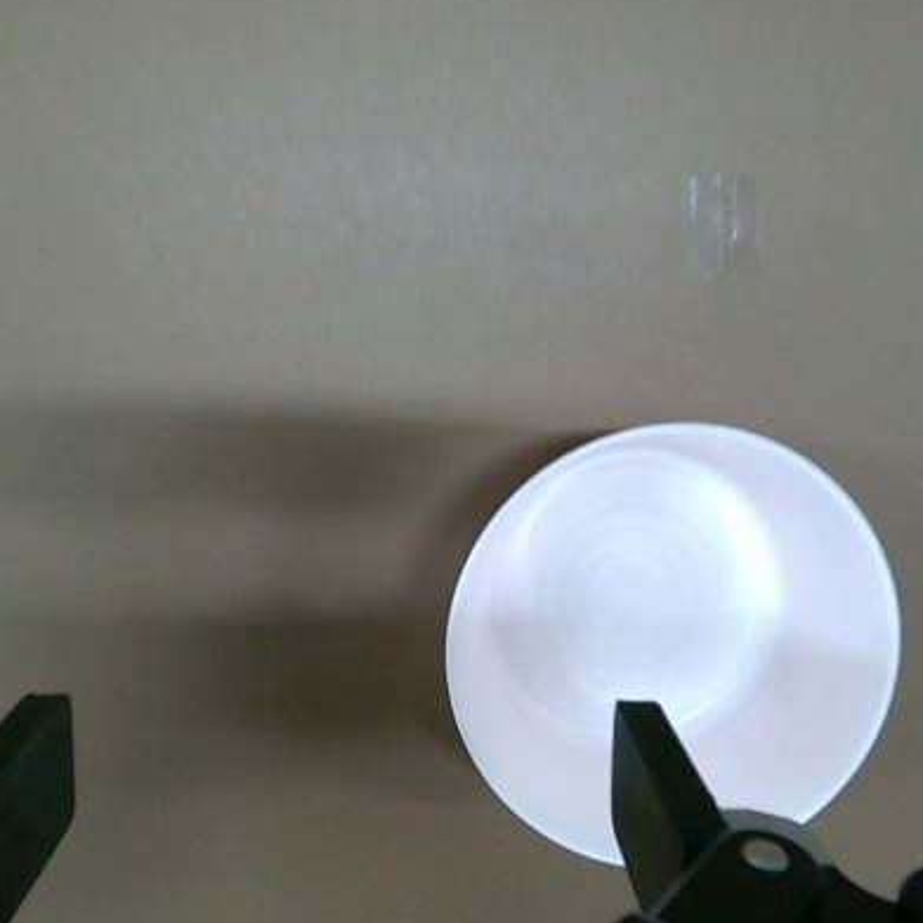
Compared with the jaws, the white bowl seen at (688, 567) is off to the right.
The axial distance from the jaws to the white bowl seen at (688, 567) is 0.110 m.
